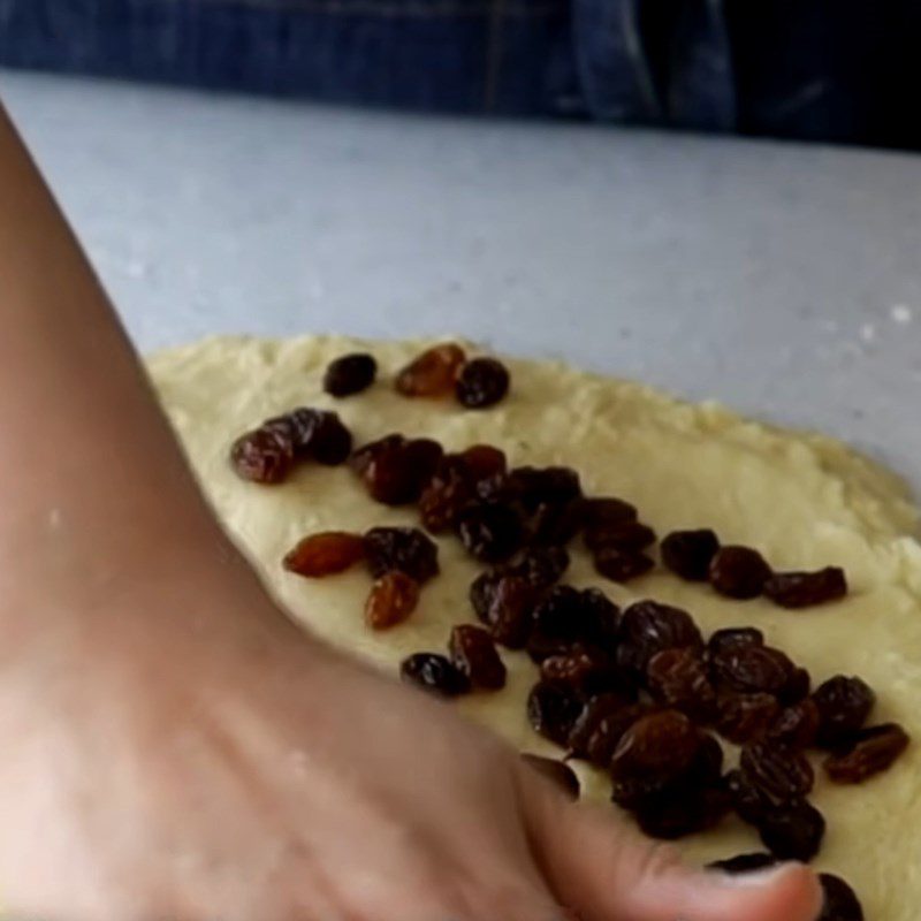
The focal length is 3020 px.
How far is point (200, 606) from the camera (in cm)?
44.9
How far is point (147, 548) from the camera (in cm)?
44.9
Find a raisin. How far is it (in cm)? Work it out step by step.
Position in the image: (680, 812)
Edge pixels: (637, 820), (729, 804)
Apparent size = √((729 - 637)² + (820 - 804)²) = 93 px
Physical size ≈ 1.6 cm
Distance from the camera = focal length × physical size / apparent size = 3020 × 1.6 / 93 = 52.0 cm
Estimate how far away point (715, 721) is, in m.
0.54
